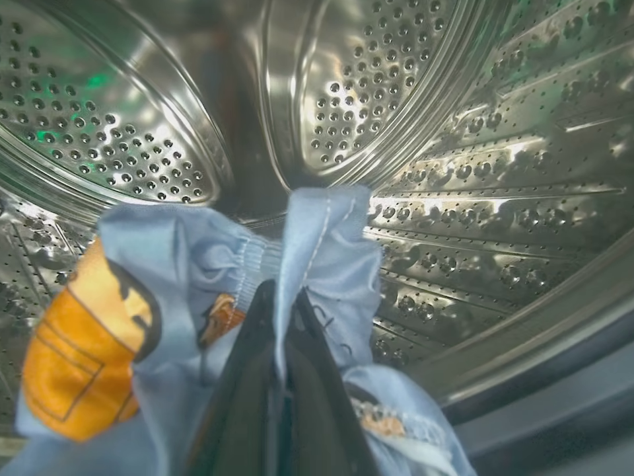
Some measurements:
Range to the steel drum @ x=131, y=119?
29.5 centimetres

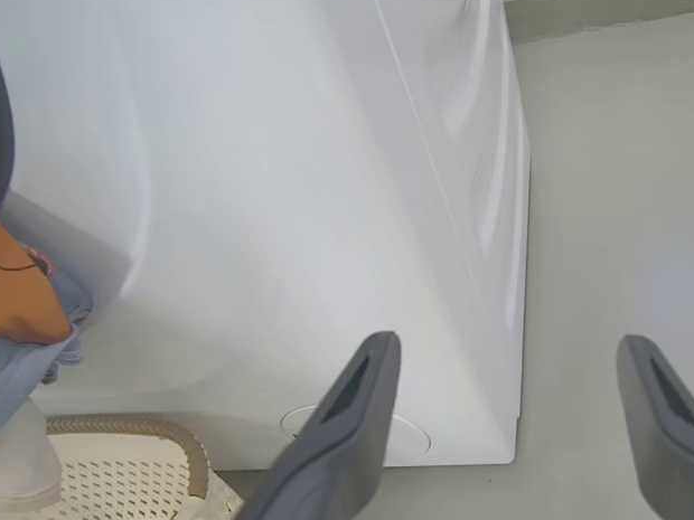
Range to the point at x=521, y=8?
77.6 centimetres

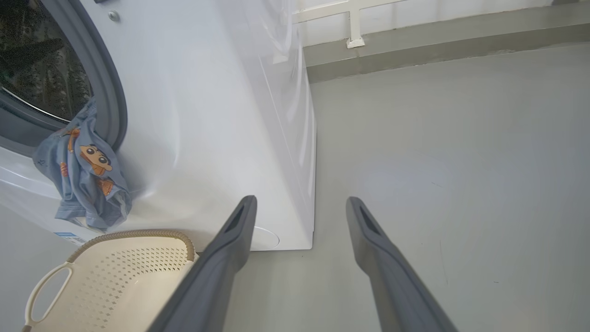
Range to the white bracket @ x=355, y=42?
86.1 centimetres

